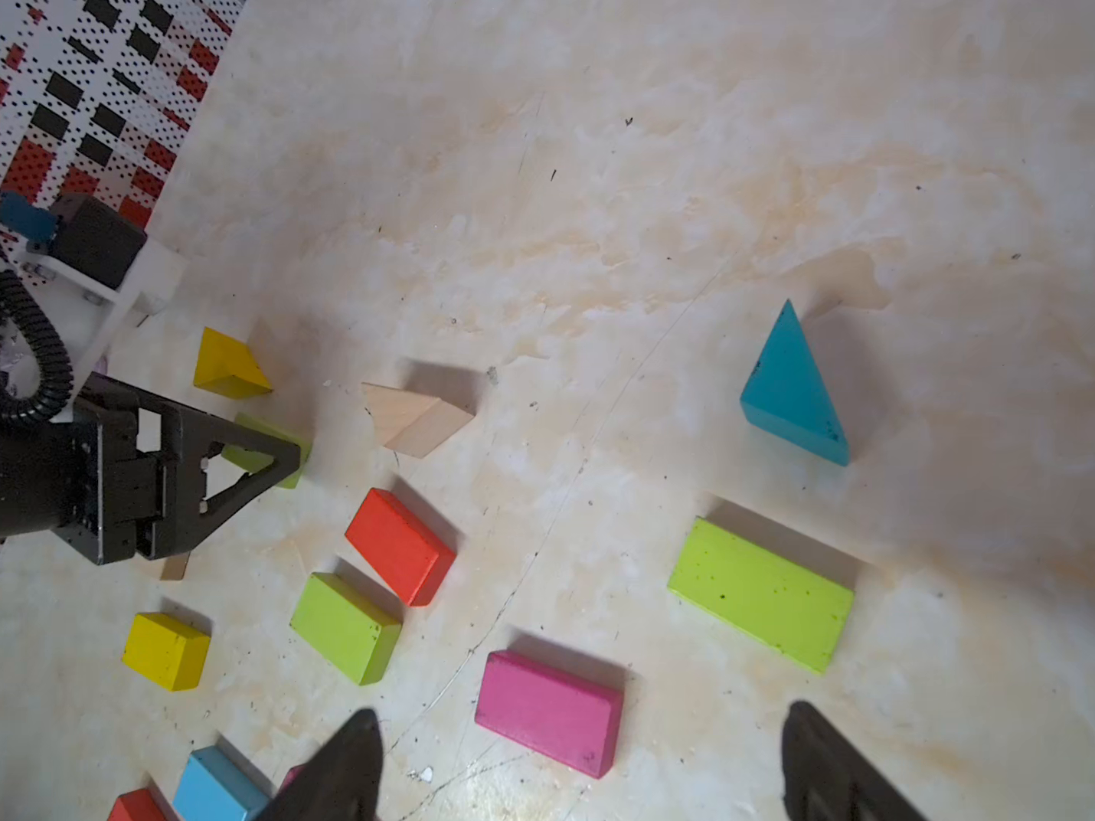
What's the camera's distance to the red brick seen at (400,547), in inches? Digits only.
10.3
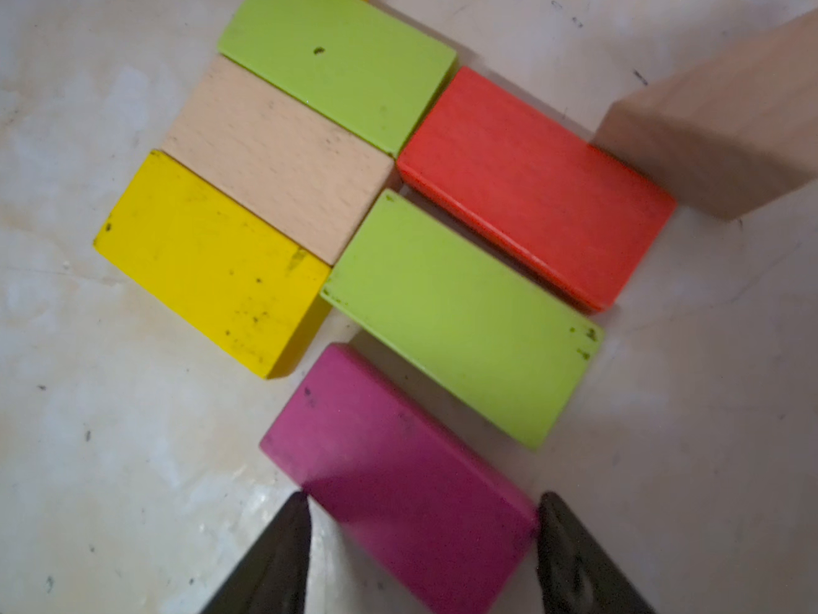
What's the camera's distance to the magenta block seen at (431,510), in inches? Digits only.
3.5
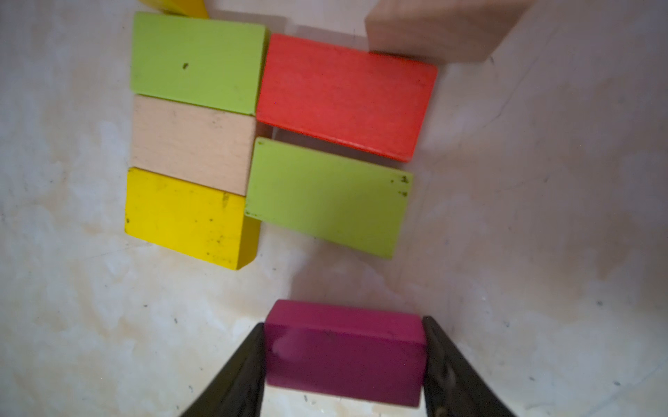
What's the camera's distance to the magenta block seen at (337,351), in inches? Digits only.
3.3
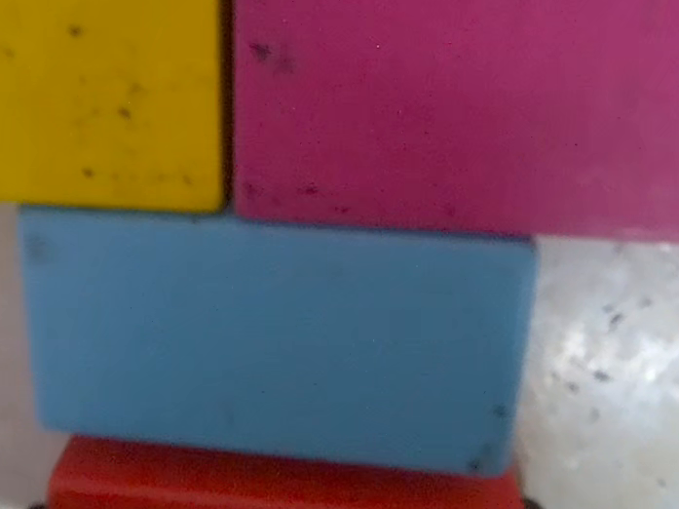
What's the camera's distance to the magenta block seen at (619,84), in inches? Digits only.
2.5
